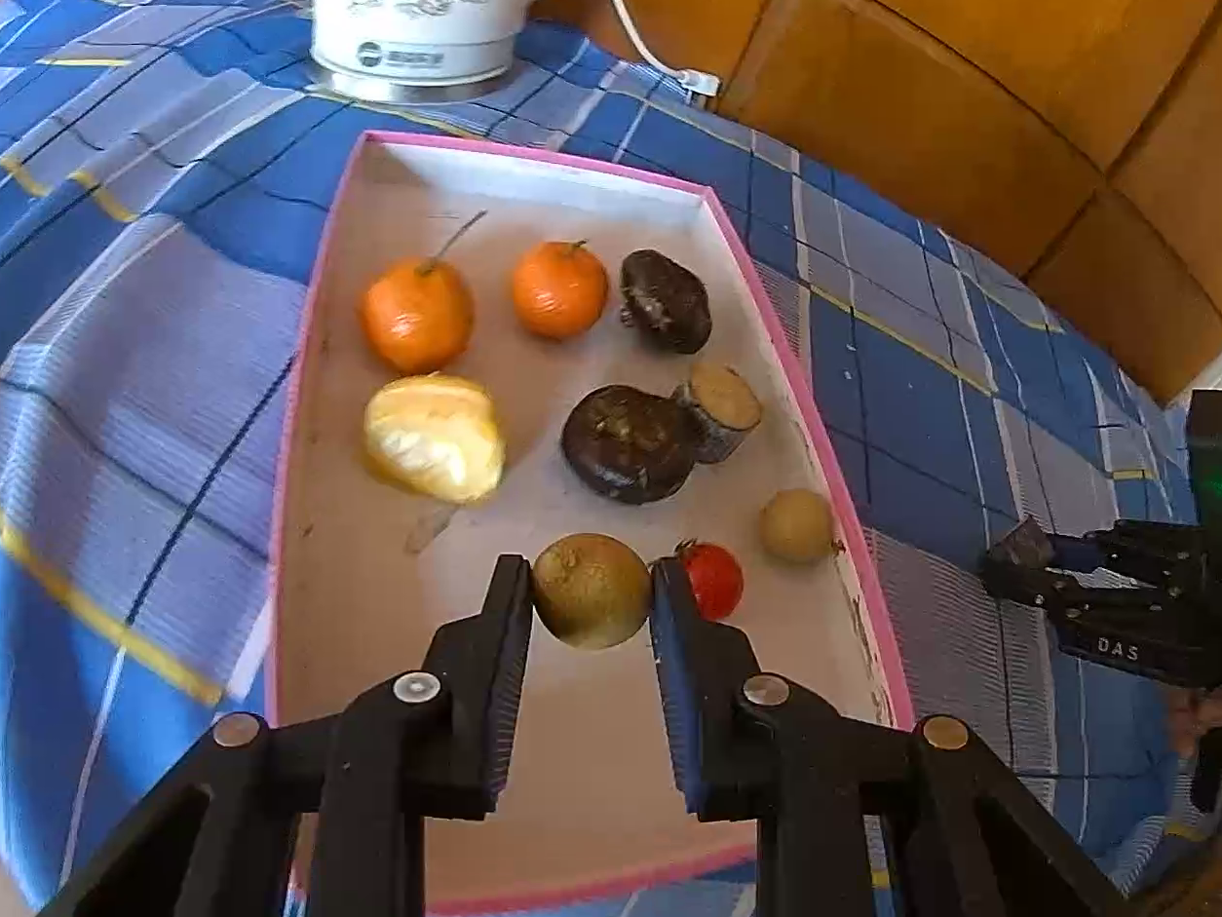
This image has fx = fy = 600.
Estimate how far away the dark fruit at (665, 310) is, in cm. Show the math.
Actual span ≈ 4.2 cm
Opposite edges: (665, 256), (665, 353)
Span in the image = 353 - 256 = 97 px
Distance = focal length * actual span / span in the image = 600 * 4.2 / 97 = 26.0 cm
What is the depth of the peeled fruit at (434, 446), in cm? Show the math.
Actual span ≈ 4.0 cm
Opposite edges: (434, 374), (434, 499)
Span in the image = 499 - 374 = 125 px
Distance = focal length * actual span / span in the image = 600 * 4.0 / 125 = 19.2 cm
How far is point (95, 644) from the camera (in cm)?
12.8
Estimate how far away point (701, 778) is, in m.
0.07
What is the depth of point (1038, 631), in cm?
24.5
